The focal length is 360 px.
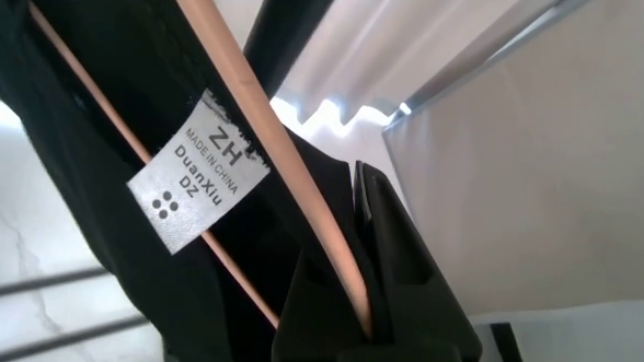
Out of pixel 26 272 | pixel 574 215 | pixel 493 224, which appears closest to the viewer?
pixel 26 272

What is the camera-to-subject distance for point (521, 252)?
1.110m

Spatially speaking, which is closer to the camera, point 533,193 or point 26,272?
point 26,272

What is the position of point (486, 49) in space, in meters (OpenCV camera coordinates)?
(0.544, -0.436, 1.169)

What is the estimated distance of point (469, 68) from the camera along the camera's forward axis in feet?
4.139

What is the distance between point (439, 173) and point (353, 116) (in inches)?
15.91

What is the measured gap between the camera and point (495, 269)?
118.3 centimetres

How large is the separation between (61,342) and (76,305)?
8.5 cm

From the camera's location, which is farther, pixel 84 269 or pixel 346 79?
pixel 346 79

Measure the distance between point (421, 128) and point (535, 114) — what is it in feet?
1.391

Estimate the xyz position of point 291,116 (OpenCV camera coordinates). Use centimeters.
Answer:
(-11.7, -24.5, 134.4)

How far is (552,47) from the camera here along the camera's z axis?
100.0 cm

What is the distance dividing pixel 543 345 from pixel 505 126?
770 mm

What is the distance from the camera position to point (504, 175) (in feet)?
3.738

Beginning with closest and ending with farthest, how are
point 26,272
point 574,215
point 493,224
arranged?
point 26,272, point 574,215, point 493,224

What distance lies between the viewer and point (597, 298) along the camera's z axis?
3.130ft

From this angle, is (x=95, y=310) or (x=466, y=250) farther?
(x=466, y=250)

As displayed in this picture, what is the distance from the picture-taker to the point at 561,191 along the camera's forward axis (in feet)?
3.305

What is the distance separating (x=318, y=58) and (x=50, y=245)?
87.7cm

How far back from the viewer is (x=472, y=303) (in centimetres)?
125.8

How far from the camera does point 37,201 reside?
0.893 metres

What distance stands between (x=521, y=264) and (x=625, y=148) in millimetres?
438

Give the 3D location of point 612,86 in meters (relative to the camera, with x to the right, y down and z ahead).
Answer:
(0.742, -0.241, 0.895)
